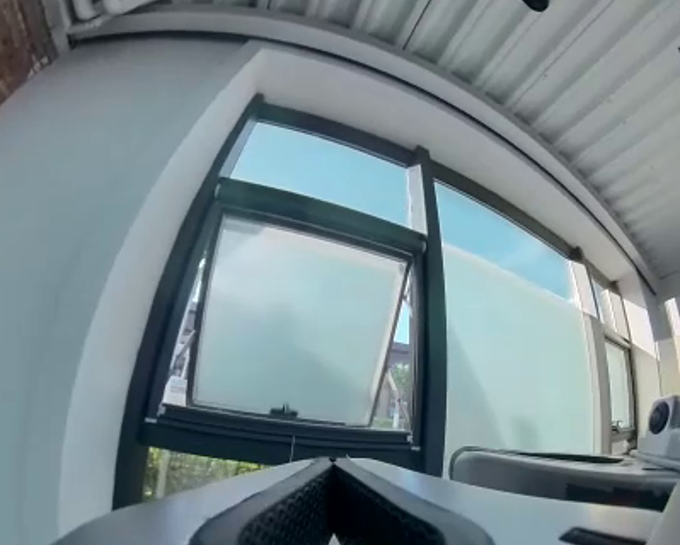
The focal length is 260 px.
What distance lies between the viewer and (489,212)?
5.374 feet

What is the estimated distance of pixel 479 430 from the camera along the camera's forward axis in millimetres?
907

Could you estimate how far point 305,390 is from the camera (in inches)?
39.16

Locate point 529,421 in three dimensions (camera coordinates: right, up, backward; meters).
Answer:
(1.004, -0.716, -1.023)

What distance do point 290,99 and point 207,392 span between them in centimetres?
148.2

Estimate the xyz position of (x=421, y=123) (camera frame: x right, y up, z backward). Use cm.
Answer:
(43.8, 82.2, -134.6)

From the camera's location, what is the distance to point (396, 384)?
3.161 ft

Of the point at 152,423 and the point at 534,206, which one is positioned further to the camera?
the point at 534,206

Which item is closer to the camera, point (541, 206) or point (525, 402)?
point (525, 402)

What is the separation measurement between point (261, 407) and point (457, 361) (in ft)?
2.84

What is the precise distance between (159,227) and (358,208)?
852mm

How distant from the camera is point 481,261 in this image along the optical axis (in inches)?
53.26

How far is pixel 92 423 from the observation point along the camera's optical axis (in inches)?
13.09

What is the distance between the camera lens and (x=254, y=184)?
3.138 feet

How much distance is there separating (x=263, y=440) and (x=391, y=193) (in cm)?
125.1

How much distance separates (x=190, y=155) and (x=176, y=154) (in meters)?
0.10

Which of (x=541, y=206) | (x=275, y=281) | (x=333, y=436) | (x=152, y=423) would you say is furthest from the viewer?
(x=541, y=206)

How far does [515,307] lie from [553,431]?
30.41 inches

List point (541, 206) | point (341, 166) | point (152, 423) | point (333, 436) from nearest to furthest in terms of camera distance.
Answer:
point (152, 423) < point (333, 436) < point (341, 166) < point (541, 206)

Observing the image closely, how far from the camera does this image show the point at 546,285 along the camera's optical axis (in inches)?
61.61

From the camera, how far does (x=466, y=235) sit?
142.1cm

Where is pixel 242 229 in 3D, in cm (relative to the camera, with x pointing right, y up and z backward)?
(-38.4, 18.3, -101.2)

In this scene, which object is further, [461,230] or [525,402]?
[461,230]
